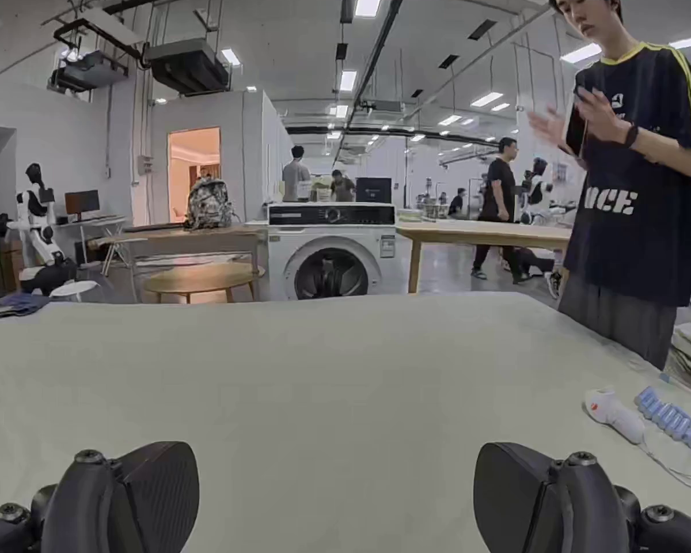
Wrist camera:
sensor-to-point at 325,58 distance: 23.0 ft.
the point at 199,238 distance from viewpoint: 4.9 ft.
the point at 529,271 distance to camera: 12.7 ft.
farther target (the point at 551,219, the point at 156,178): The point at 156,178.
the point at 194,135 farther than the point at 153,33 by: 5.2 ft.
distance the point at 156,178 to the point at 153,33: 9.7 ft.
